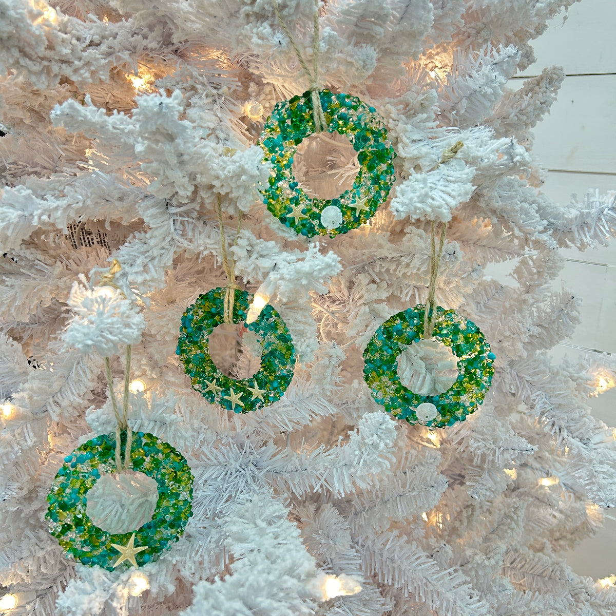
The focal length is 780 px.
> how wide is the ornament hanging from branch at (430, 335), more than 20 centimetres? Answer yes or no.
no
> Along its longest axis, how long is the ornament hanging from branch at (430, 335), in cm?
17.6 centimetres
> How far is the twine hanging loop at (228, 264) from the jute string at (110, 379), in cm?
9.8 centimetres
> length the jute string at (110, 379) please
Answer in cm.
11.2 centimetres
